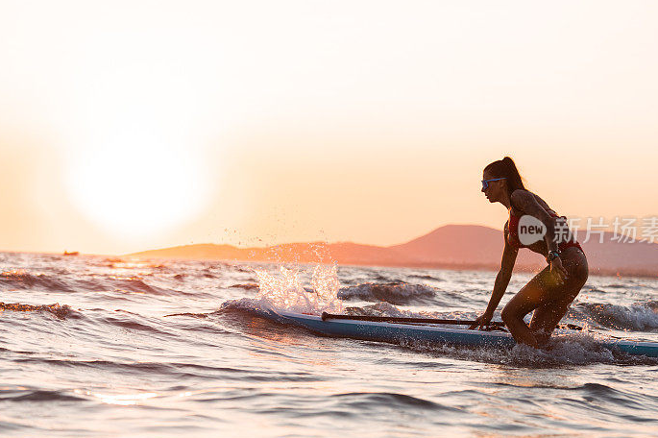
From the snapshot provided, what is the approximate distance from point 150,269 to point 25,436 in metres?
42.5

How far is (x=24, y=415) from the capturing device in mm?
4264

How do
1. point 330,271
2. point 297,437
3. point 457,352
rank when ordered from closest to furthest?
point 297,437
point 457,352
point 330,271

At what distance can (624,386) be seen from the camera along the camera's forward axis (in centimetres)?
609

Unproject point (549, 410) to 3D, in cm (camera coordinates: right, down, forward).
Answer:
(153, 133, 481)

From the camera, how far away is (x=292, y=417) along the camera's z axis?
4429 millimetres

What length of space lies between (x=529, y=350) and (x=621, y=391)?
1683 mm

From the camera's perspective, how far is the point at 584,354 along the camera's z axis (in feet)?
26.0

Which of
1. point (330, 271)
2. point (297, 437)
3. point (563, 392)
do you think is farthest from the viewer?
point (330, 271)

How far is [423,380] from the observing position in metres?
5.98

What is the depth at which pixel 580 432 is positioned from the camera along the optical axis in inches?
167

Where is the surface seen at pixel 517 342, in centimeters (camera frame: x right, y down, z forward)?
(200, 131, 740)

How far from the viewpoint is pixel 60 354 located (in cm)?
665

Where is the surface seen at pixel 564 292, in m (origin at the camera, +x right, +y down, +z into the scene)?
(2.37, 0.74, 7.01)

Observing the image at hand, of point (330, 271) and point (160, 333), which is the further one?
point (330, 271)

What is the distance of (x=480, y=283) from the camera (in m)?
37.0

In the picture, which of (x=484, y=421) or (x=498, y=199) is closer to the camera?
(x=484, y=421)

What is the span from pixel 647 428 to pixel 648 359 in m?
3.99

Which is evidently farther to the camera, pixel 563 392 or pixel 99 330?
pixel 99 330

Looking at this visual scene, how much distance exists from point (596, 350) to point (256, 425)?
209 inches

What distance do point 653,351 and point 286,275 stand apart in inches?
251

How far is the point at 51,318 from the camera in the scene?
30.5 ft

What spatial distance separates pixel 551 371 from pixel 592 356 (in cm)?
148
